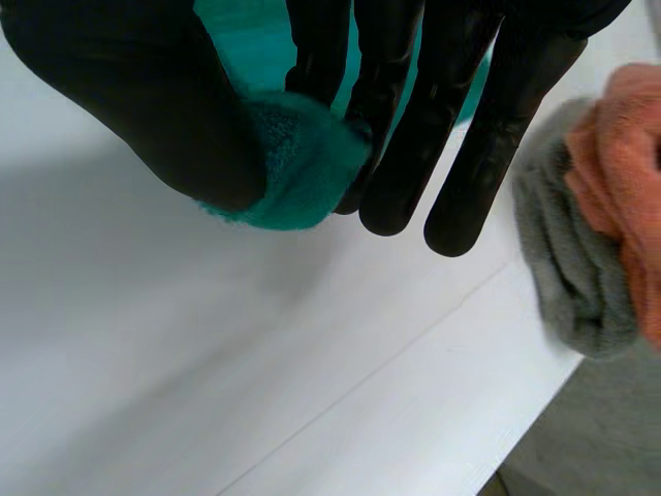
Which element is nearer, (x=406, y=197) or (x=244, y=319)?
(x=406, y=197)

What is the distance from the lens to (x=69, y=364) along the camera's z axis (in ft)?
0.559

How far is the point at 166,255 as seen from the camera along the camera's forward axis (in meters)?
0.194

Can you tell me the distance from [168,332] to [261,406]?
0.205ft

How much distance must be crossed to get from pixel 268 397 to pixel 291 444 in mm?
30

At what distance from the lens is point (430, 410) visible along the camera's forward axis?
27.2 cm

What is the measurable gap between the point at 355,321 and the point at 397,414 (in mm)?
68

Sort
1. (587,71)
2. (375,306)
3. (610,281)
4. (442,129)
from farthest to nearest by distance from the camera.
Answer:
1. (587,71)
2. (610,281)
3. (375,306)
4. (442,129)

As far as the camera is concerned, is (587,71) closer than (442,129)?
No

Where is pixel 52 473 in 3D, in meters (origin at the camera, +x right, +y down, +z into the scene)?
(-0.113, 0.094, 0.165)

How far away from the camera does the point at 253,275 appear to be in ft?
0.708

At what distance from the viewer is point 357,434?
24.0 cm

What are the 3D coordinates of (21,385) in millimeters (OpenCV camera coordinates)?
(-122, 57, 161)

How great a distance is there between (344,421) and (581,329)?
22.0cm

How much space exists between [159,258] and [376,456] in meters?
0.172

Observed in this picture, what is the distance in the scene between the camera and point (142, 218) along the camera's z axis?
190 mm

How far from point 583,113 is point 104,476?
0.502 metres

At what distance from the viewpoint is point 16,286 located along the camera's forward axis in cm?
16.3

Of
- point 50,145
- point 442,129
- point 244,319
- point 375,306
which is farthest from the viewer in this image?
point 375,306

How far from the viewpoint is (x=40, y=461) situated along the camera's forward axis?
0.163 meters

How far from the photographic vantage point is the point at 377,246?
0.261m

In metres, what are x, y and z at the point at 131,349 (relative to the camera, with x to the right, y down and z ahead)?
(-0.088, 0.048, 0.183)

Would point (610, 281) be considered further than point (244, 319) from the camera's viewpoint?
Yes
